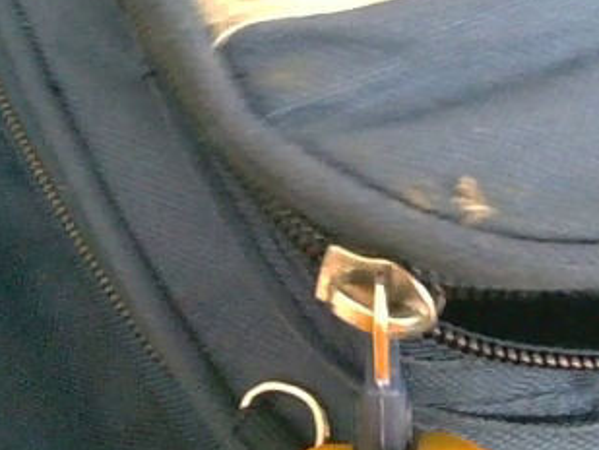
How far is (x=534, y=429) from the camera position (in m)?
0.11

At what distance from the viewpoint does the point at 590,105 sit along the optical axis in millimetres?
96

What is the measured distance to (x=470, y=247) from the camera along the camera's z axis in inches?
3.45

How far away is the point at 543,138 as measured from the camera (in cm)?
9.5

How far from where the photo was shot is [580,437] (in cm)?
11.6
